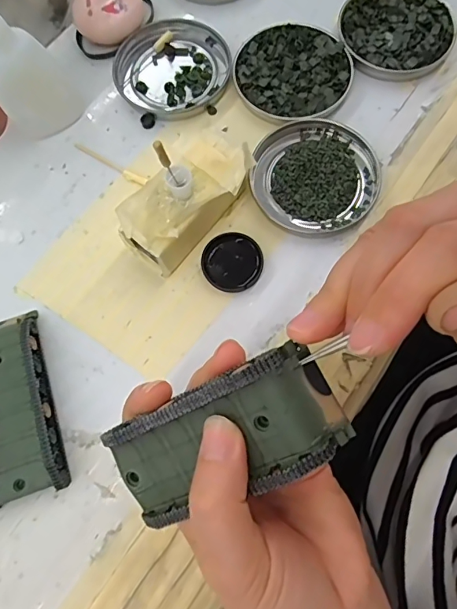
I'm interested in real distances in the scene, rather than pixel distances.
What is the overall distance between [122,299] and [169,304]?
2.9cm

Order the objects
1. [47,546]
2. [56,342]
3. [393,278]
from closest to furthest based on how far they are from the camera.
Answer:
[393,278] → [47,546] → [56,342]

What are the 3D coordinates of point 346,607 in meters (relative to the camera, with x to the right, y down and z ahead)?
(0.048, 0.122, 0.191)

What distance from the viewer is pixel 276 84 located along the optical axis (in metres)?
0.299

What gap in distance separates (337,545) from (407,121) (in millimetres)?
255

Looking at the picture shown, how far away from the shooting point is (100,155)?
30.2cm

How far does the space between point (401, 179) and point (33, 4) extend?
0.280 m

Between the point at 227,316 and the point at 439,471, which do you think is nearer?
the point at 227,316

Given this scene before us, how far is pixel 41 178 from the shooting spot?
0.300 metres

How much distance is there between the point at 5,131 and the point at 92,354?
0.551 feet

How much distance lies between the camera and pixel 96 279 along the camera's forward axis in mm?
280

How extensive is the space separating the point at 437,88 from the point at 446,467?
0.823 ft

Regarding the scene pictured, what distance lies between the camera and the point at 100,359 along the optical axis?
0.267 meters

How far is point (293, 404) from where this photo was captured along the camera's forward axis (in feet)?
0.548

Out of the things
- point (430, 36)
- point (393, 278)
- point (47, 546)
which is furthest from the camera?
point (430, 36)

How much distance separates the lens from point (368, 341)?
14.5 cm

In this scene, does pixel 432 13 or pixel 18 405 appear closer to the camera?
pixel 18 405

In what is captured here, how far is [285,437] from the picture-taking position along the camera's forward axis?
6.69 inches

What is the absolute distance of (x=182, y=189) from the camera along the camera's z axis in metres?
0.245

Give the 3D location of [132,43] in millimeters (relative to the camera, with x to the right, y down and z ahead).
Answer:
(-69, -186, 319)

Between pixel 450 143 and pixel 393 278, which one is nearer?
pixel 393 278

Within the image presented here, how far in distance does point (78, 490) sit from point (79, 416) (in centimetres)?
3.8

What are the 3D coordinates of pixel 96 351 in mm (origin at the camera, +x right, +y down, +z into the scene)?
(-76, 26, 268)
